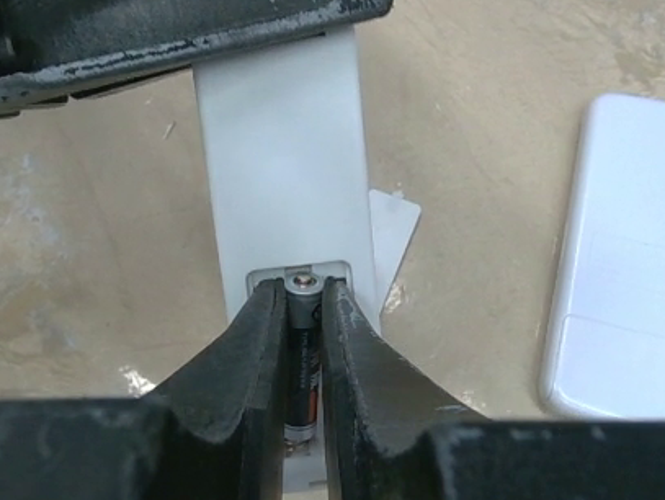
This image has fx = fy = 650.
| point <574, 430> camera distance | 3 cm |
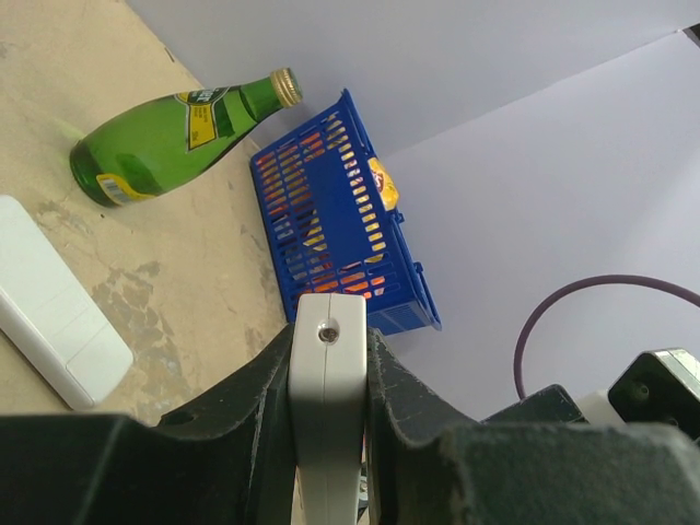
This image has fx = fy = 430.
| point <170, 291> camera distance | 40 cm |
